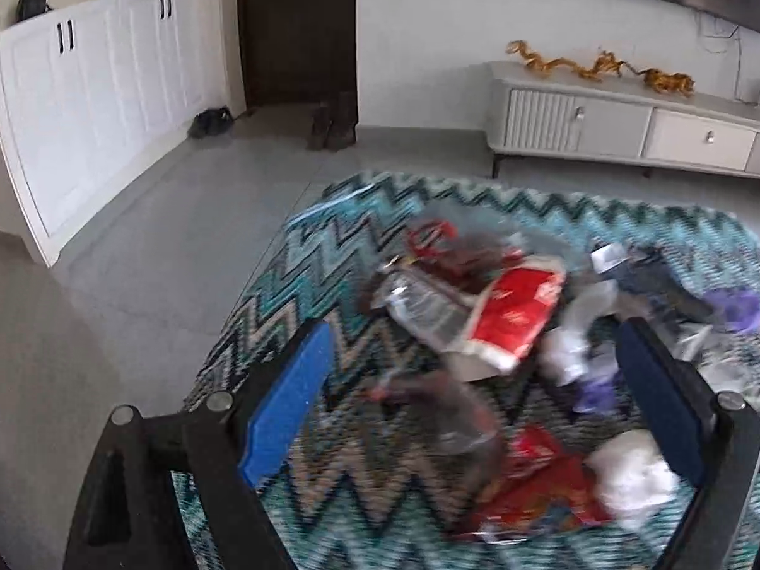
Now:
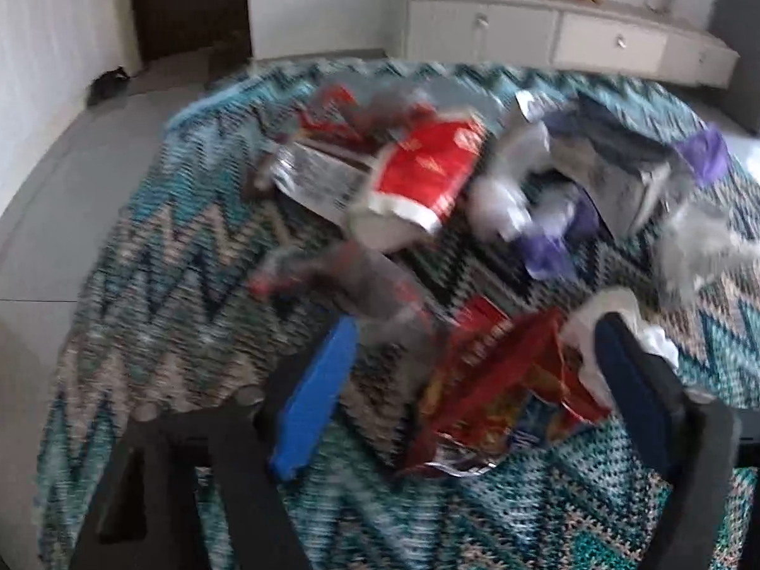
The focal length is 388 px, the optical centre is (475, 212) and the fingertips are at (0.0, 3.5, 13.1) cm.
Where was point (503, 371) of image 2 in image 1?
[540, 484]
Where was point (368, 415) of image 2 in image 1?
[442, 494]
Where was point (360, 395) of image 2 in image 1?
[439, 480]
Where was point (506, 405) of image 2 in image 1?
[538, 504]
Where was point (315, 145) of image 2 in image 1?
[422, 277]
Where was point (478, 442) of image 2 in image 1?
[514, 524]
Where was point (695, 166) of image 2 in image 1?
[735, 321]
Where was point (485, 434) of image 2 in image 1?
[520, 520]
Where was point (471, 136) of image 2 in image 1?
[551, 289]
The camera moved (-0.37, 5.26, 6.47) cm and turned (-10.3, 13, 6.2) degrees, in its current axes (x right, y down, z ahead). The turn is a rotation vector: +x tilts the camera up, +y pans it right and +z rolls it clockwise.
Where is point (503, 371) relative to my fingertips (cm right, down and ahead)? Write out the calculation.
Same point in image 1: (540, 484)
Lens distortion: too large to triangulate
Estimated depth ≈ 11.8 cm
Right of the camera ≈ 0.9 cm
Down from the camera ≈ 5.2 cm
Offset = (right, down, depth) − fingertips = (0.9, 5.2, 11.8) − (0.0, 3.5, 13.1) = (0.9, 1.7, -1.3) cm
Would closing now pinch that exact spot? maybe
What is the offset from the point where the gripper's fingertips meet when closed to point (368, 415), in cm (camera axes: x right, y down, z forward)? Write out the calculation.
Same point in image 1: (442, 494)
Lens distortion: too large to triangulate
Estimated depth ≈ 14.7 cm
Right of the camera ≈ -4.6 cm
Down from the camera ≈ 8.8 cm
Offset = (right, down, depth) − fingertips = (-4.6, 8.8, 14.7) − (0.0, 3.5, 13.1) = (-4.6, 5.3, 1.6) cm
Would closing now pinch that exact spot? no
